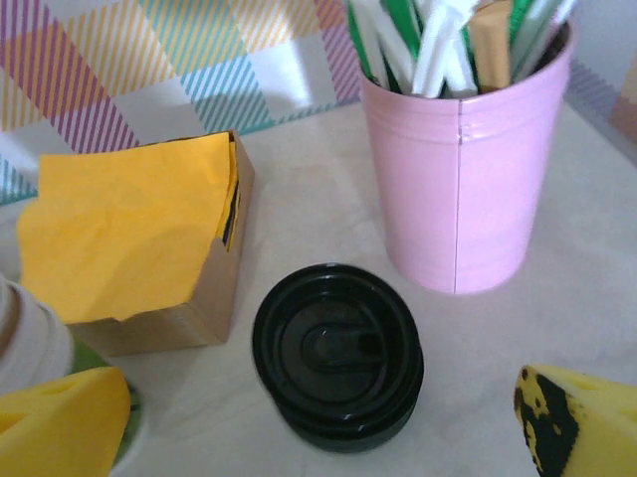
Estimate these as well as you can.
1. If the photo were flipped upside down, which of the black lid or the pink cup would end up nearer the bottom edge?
The pink cup.
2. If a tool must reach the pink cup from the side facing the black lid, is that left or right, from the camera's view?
Left.
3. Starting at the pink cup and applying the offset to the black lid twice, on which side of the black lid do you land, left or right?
Left.
